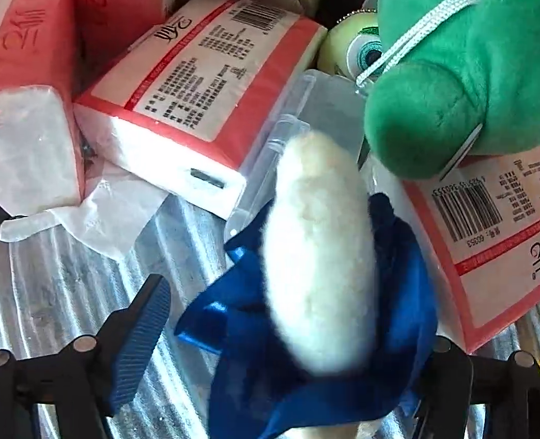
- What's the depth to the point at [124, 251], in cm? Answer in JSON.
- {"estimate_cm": 14.3}
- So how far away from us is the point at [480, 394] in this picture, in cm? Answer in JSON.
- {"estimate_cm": 6.1}
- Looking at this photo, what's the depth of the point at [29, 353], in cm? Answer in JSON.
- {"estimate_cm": 11.7}
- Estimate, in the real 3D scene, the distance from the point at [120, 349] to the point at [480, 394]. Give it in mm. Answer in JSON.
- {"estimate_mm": 97}
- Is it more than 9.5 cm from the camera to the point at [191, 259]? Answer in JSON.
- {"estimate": true}
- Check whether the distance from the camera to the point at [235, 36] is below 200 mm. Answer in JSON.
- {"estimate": true}
